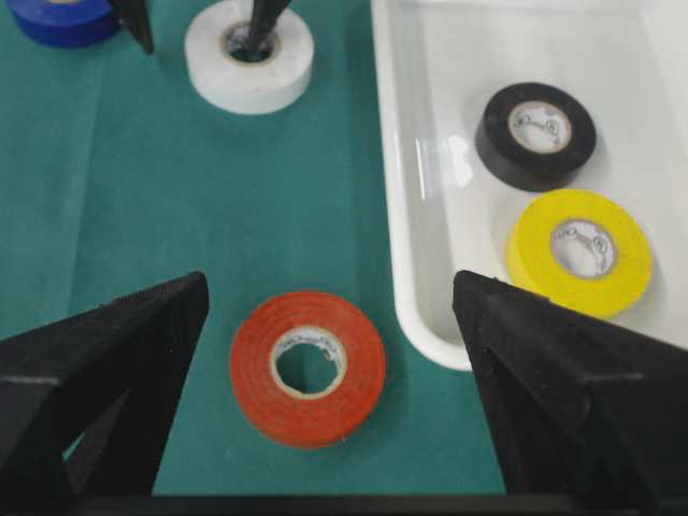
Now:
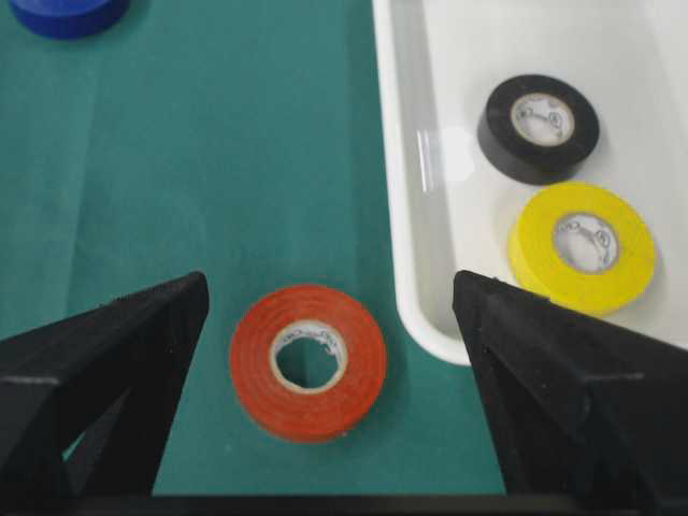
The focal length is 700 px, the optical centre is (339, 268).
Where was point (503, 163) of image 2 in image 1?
[501, 171]
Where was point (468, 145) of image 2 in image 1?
[466, 154]
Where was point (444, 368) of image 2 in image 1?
[443, 373]
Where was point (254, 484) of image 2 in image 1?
[254, 489]
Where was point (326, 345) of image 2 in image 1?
[325, 351]
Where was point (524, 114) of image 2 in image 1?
[521, 122]
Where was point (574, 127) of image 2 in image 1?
[571, 135]
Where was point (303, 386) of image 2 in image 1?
[303, 391]
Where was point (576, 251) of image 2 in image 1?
[574, 257]
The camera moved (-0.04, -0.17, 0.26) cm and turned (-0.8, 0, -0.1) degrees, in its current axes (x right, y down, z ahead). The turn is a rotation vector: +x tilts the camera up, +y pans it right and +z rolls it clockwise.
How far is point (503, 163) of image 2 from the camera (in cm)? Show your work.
In image 1: (501, 171)
Lens distortion: small
Without the rotation = (501, 171) rotated by (0.8, 0, 0.1) degrees = (502, 161)
Shift in y = 161 - 163 = -2 px, too small to triangulate
Depth ~ 39.5 cm
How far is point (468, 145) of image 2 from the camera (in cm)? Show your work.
In image 1: (466, 154)
Lens distortion: small
Without the rotation = (466, 154) rotated by (0.8, 0, 0.1) degrees = (467, 144)
Shift in x = 467 - 468 = -1 px, too small to triangulate
Depth ~ 40.9 cm
